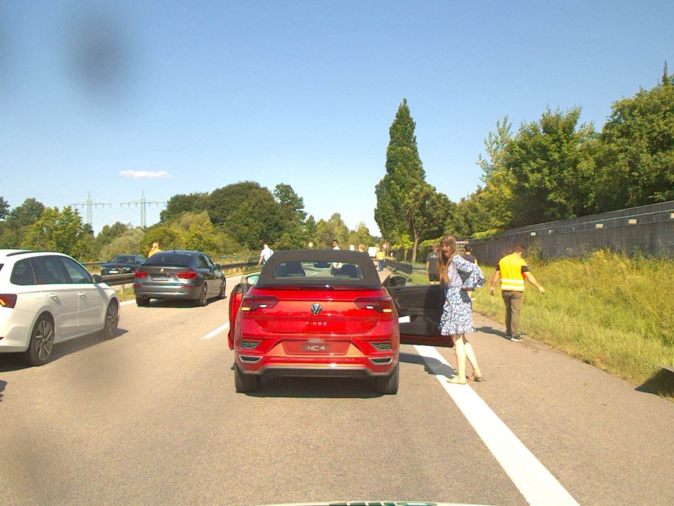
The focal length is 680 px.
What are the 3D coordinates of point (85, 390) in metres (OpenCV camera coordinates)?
(-2.75, 1.44, 7.50)

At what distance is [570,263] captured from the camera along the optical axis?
23.3 meters

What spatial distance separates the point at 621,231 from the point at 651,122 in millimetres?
3303

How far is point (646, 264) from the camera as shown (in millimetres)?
17688

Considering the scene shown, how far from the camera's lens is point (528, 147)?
29.5 metres

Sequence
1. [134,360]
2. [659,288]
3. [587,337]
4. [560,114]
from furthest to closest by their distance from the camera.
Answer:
[560,114], [659,288], [587,337], [134,360]

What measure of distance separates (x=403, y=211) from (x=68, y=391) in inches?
1957

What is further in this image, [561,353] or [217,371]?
[561,353]

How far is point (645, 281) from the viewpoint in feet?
52.7

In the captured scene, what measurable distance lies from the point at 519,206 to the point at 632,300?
19.0 m

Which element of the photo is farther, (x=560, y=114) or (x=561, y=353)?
(x=560, y=114)

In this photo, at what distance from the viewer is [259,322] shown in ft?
22.6

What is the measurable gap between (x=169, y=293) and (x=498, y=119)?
30943 millimetres

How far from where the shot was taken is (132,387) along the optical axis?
7652mm

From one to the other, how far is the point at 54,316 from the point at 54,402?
2637 millimetres

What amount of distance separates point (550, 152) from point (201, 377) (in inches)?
943

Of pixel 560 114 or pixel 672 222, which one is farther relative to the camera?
pixel 560 114

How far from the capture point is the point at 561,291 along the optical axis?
20.8 m

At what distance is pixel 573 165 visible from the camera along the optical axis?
2888 centimetres

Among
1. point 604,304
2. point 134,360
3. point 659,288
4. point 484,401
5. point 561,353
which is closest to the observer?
point 484,401

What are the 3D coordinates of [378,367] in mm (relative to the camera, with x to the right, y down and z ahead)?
(418, 1082, 6774)

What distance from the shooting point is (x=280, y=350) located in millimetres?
6763

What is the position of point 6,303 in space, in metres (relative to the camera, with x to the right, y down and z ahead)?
(-4.01, 0.59, 8.30)
